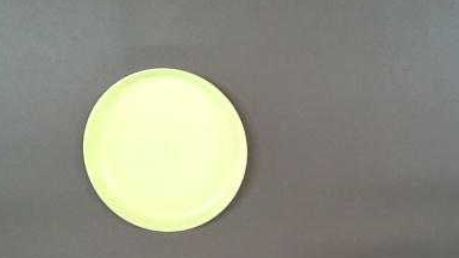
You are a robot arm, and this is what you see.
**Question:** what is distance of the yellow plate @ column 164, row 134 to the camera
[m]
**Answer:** around 0.524 m

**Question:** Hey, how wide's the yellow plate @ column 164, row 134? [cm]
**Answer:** around 18.4 cm

